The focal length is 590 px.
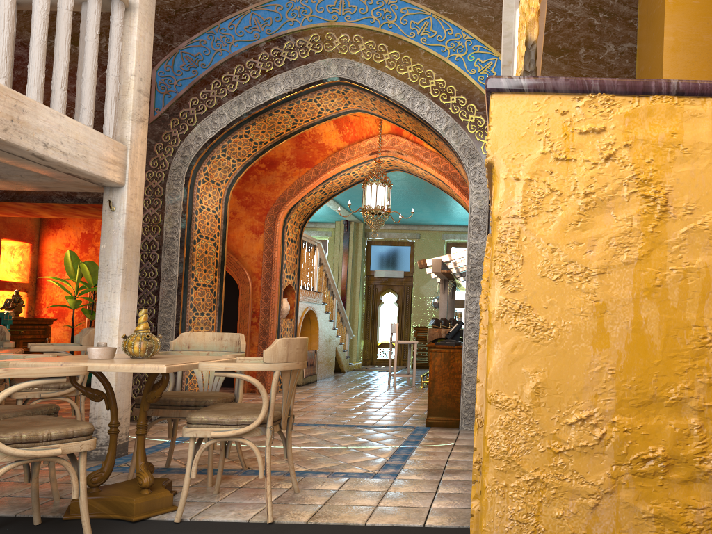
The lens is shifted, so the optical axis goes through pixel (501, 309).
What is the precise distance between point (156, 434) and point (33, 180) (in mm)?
2870

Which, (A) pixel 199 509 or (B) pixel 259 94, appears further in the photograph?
(B) pixel 259 94

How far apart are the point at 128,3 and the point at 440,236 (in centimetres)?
1319

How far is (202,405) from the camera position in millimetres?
4556

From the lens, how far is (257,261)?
1069 centimetres

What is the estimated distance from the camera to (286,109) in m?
7.86

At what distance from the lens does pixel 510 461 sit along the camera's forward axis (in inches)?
64.3

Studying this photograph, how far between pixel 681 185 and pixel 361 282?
57.1ft

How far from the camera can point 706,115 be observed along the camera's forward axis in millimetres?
1665

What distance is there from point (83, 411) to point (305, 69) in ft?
15.2

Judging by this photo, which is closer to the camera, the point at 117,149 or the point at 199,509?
the point at 199,509

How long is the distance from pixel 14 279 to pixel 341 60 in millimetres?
7722

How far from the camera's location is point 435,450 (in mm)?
6057

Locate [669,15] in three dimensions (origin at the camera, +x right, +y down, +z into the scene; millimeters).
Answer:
(1742, -3094, 6236)

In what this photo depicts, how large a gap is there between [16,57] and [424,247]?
11658mm

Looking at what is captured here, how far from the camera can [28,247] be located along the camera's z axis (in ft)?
34.7

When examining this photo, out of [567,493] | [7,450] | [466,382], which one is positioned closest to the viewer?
[567,493]

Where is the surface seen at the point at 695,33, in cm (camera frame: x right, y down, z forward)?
(202, -291, 623)

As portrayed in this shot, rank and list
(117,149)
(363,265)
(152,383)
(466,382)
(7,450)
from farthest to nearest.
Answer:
(363,265)
(466,382)
(117,149)
(152,383)
(7,450)

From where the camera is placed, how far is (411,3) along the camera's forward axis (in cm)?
756

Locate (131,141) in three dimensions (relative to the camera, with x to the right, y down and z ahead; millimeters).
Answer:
(-3379, -1534, 5409)

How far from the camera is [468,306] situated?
7349mm

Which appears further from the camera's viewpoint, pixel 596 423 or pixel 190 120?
pixel 190 120
